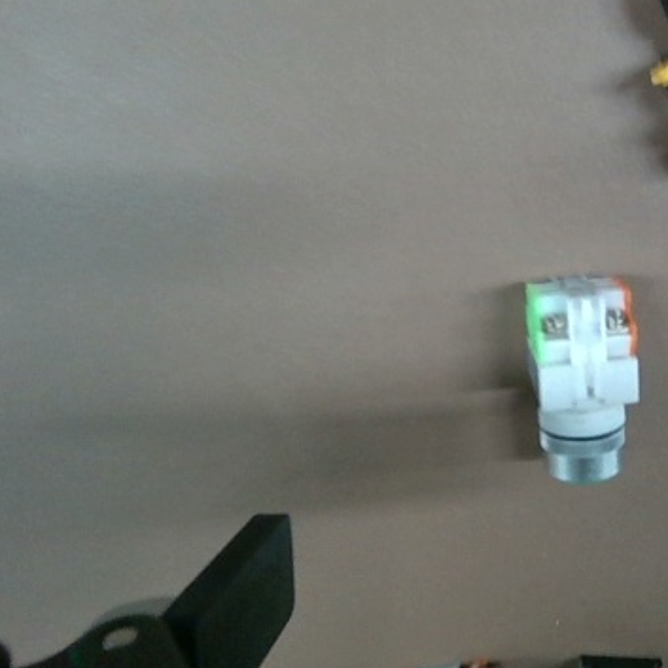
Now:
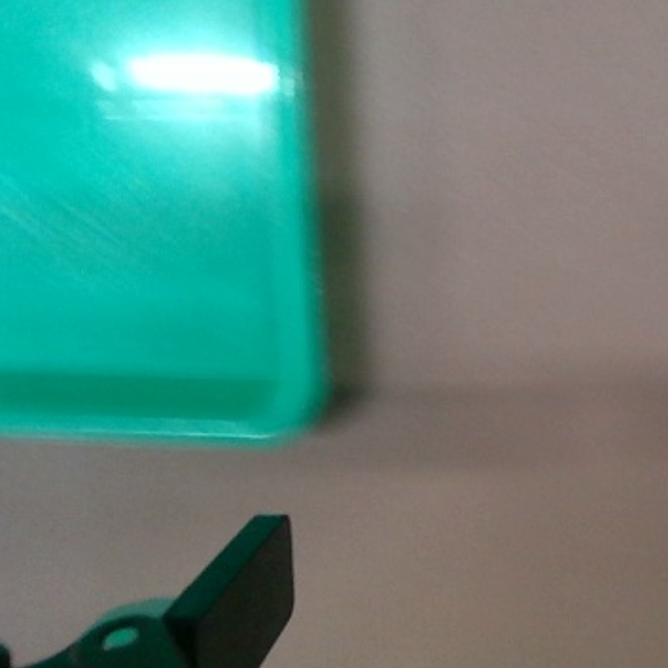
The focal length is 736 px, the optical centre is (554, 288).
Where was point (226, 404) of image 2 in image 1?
out of view
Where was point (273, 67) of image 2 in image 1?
out of view
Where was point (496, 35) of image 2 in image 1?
out of view
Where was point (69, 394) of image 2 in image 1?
out of view
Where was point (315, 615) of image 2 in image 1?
out of view
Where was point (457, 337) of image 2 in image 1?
out of view
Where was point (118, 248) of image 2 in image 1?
out of view
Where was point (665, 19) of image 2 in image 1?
[18, 186]
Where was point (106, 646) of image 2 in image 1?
on the gripper
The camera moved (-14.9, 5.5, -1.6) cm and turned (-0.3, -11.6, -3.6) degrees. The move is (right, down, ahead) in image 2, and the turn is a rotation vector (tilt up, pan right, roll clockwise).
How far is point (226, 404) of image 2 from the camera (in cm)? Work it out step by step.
In image 1: out of view, so can't triangulate
Depth by eye ~ 28.2 cm
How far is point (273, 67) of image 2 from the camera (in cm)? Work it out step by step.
In image 1: out of view, so can't triangulate
Depth by eye ~ 24.9 cm
